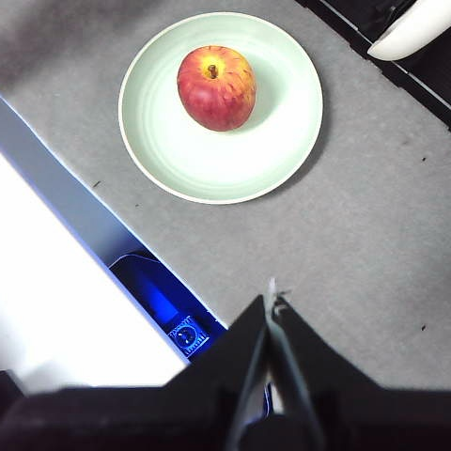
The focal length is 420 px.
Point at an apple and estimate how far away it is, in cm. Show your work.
Location: (216, 77)
Edge pixels: (180, 95), (254, 80)
Size in the image = √((254 − 180)² + (95 − 80)²) = 76 px
Actual size ≈ 6.8 cm
Depth = focal length × actual size ÷ size in the image = 420 × 6.8 ÷ 76 = 37.6 cm
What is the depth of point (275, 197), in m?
0.42
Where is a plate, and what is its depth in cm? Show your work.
Location: (201, 164)
Edge pixels: (118, 108), (321, 108)
Size in the image = 321 − 118 = 203 px
Actual size ≈ 19.8 cm
Depth = focal length × actual size ÷ size in the image = 420 × 19.8 ÷ 203 = 41.0 cm
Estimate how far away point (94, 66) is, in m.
0.45
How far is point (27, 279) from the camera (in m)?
0.40
